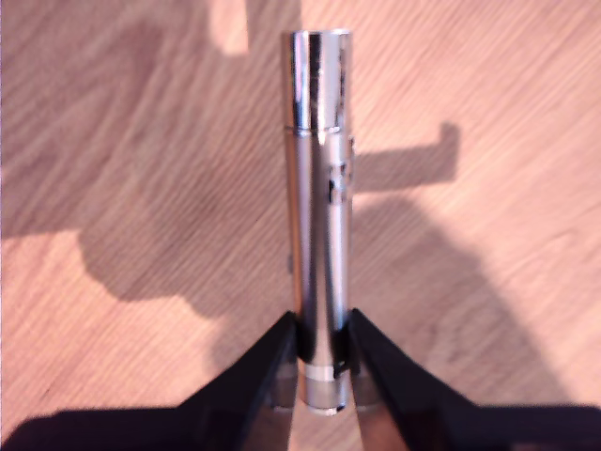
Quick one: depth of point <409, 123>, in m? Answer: 0.153
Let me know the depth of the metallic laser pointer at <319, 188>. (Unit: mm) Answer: 100
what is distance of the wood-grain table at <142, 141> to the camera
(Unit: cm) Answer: 14.3
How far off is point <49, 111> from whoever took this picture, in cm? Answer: 13.6
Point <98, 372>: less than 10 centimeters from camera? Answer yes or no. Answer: No
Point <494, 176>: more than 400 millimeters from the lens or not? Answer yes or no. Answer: No
